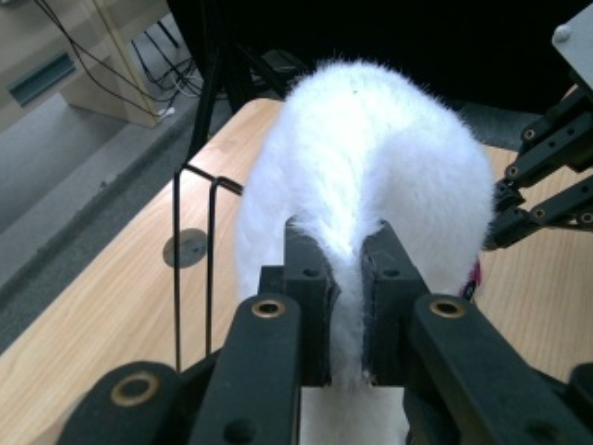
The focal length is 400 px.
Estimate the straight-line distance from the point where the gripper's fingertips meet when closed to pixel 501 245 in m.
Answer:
0.167

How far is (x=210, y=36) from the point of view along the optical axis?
4.011ft

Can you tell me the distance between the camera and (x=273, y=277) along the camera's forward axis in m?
0.090

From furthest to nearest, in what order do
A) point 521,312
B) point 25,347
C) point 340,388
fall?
point 25,347
point 521,312
point 340,388

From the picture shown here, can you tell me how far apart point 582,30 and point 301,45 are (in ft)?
4.626

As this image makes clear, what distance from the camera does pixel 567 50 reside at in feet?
0.535

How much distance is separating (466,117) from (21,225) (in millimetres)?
1511

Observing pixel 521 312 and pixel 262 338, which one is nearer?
pixel 262 338

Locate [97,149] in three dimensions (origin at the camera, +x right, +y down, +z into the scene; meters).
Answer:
(-0.767, -0.282, 1.538)

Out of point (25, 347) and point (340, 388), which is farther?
point (25, 347)

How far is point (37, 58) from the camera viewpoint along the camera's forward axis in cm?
115.3

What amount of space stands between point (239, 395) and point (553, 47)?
1289 mm

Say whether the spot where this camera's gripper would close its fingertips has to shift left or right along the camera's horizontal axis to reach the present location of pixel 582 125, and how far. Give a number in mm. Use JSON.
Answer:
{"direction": "right", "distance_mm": 140}

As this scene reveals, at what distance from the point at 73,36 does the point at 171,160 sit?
47.5 cm

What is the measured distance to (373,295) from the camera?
8.1cm

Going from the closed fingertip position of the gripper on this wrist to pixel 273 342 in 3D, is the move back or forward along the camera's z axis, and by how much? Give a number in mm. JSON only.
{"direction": "back", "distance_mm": 51}

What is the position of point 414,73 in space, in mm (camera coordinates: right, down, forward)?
(380, -482, 1299)

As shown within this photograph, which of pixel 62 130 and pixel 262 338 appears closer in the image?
pixel 262 338

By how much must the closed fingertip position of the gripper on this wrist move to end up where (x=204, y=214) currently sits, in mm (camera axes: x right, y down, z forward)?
(-108, -17, 321)

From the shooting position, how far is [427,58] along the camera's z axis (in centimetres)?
123.5

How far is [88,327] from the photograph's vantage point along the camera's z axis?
36.7cm

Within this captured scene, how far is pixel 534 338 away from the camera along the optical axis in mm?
302

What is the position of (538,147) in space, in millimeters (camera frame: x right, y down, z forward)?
(135, -42, 225)

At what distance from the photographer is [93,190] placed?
1396 millimetres

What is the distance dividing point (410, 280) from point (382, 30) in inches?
52.48

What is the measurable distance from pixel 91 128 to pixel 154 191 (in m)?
0.538

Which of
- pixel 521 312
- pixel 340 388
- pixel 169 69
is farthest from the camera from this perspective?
pixel 169 69
